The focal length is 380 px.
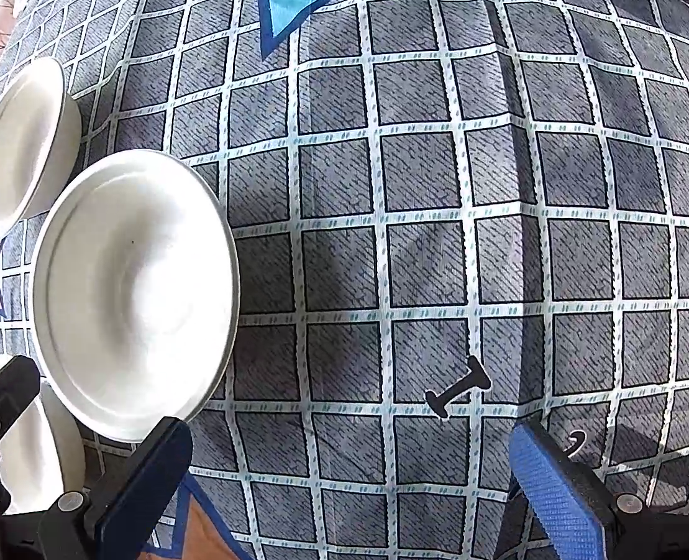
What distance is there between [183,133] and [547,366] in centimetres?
22.1

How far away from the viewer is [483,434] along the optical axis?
158 millimetres

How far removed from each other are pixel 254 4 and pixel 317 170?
0.405 ft

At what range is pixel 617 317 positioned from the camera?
14.9 centimetres

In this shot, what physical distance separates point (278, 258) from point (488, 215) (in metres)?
0.098

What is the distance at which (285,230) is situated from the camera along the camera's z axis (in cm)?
17.8

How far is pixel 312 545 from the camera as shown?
0.566 feet

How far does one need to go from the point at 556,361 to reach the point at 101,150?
283 mm

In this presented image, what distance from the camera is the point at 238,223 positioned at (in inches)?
7.17

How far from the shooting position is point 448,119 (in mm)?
164

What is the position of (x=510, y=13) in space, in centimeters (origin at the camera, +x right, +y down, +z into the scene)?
(8.9, -14.8, 15.8)

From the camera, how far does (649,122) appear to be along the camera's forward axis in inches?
5.70

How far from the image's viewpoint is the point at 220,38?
188 mm

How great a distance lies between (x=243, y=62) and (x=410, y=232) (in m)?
0.133

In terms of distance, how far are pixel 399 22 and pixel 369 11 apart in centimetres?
1.8

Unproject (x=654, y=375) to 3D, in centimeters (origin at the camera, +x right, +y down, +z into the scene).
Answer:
(15.7, 4.5, 14.3)

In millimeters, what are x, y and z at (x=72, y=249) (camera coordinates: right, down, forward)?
(-151, -20, 175)

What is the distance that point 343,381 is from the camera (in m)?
0.171
